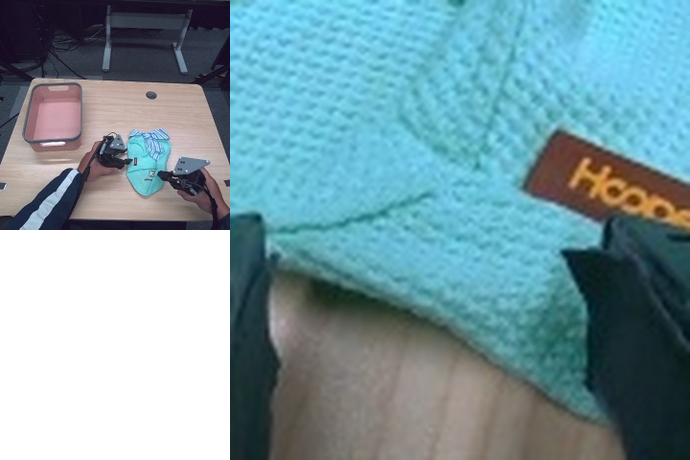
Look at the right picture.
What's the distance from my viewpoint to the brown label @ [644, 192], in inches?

4.3 inches

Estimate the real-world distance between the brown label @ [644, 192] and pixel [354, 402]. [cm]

4.4 centimetres

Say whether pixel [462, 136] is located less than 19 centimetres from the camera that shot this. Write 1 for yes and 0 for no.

1

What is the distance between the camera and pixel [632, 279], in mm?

85 millimetres

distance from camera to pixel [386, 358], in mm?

109 millimetres

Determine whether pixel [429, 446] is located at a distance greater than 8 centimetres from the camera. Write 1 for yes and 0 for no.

1

